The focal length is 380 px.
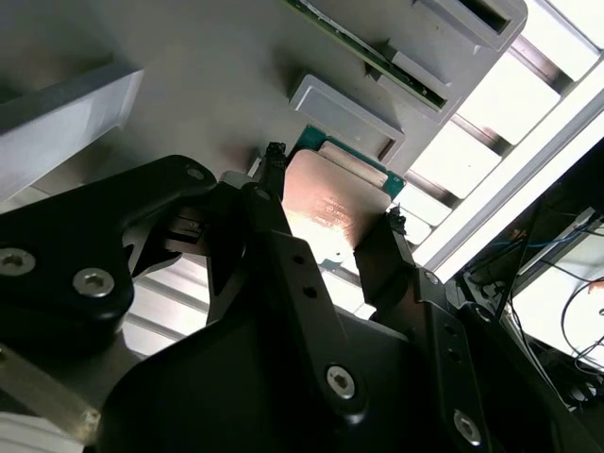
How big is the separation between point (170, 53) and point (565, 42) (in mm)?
187

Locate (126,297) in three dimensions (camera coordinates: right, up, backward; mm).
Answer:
(-30, -13, -65)

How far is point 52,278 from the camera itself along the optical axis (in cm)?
6.1

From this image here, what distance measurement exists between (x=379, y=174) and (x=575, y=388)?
191.9 cm

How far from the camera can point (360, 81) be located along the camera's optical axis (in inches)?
7.06

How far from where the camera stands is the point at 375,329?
88 mm

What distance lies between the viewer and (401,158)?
0.200m

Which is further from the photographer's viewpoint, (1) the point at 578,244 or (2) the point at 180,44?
(1) the point at 578,244

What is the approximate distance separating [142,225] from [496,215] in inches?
8.25

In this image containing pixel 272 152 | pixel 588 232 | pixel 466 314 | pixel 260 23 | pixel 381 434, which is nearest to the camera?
pixel 381 434

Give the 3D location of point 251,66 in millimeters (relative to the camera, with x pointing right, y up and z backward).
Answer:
(-23, 75, -177)

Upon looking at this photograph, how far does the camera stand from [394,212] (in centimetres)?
14.6

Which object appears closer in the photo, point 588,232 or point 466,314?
point 466,314

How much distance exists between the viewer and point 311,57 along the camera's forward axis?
0.571 ft

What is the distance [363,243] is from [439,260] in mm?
117

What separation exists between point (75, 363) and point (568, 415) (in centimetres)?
10.1

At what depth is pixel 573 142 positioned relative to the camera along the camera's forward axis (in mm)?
202

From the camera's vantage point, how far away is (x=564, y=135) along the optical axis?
20.0cm

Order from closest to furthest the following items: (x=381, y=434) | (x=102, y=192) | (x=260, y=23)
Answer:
(x=381, y=434) < (x=102, y=192) < (x=260, y=23)

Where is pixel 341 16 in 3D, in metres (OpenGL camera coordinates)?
(0.018, 0.092, -0.165)

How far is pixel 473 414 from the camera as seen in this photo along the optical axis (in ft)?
0.228

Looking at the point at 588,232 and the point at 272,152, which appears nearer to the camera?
the point at 272,152

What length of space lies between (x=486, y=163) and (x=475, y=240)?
0.053 m
